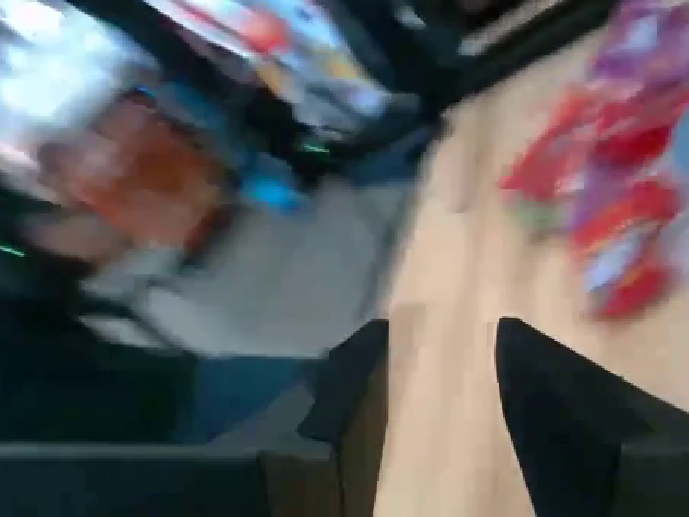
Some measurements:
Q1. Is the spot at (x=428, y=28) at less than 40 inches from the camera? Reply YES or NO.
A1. YES.

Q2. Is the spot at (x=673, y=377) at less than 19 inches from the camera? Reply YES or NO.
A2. YES.

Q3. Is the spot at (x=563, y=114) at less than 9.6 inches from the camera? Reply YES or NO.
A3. NO.

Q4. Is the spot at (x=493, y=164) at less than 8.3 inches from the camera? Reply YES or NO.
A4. NO.

